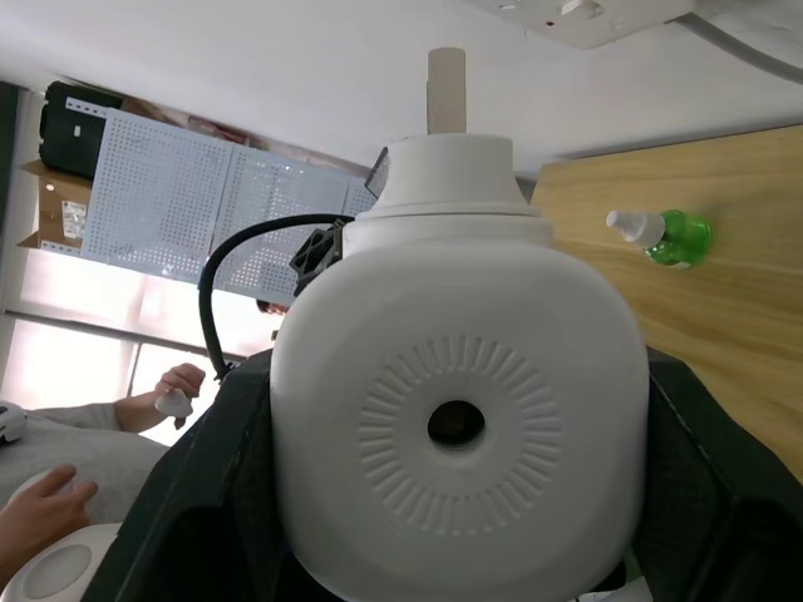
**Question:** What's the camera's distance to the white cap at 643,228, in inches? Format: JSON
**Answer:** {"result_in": 14.9}

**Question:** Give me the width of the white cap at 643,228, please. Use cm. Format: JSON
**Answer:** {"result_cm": 2.3}

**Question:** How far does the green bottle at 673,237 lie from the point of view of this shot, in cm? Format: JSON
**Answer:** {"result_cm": 38.3}

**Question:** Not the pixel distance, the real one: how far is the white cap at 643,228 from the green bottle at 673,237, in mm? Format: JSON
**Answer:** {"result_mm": 28}

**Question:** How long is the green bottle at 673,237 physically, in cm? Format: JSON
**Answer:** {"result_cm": 7.0}

